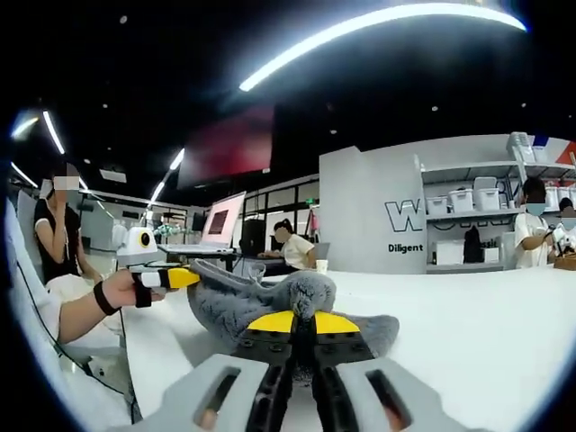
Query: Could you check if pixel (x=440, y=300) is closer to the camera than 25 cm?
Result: No
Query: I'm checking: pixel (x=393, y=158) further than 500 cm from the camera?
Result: No
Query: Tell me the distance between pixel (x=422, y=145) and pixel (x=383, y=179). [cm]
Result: 90.0 cm
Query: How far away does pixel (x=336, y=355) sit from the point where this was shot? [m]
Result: 0.063 m
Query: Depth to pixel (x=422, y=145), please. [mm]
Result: 2336 mm
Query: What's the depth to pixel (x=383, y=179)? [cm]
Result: 271.5 cm
